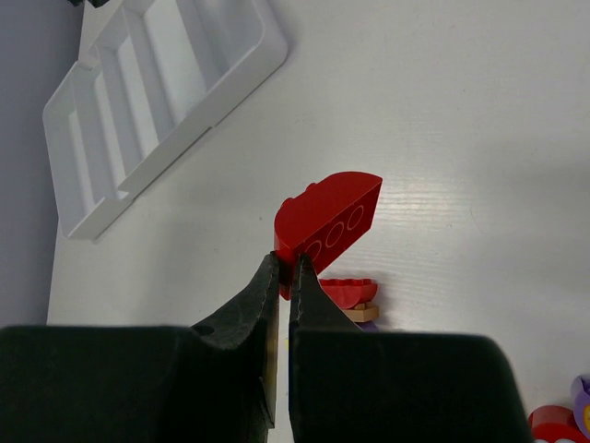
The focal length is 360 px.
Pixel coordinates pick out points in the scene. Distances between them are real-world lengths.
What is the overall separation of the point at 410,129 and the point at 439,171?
4.4 cm

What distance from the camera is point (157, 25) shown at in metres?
0.53

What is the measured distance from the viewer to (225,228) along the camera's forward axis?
418mm

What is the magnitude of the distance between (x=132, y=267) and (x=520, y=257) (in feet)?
1.58

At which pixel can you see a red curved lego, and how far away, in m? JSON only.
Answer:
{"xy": [334, 224], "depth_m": 0.151}

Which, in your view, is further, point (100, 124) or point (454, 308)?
point (100, 124)

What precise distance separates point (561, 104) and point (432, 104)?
0.09 metres

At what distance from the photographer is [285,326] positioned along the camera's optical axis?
79 mm

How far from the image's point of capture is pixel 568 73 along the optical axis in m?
0.24

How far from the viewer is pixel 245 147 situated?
1.342 ft

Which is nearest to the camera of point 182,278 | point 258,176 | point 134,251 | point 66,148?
point 258,176

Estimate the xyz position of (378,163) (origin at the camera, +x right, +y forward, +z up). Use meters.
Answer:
(0.067, 0.318, 0.049)

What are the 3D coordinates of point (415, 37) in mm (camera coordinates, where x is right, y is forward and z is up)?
(97, 308, 156)

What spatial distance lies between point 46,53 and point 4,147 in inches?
7.81

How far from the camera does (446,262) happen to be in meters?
0.28

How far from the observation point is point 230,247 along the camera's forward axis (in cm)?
41.1

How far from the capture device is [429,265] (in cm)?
28.7

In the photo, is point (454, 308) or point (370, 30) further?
point (370, 30)
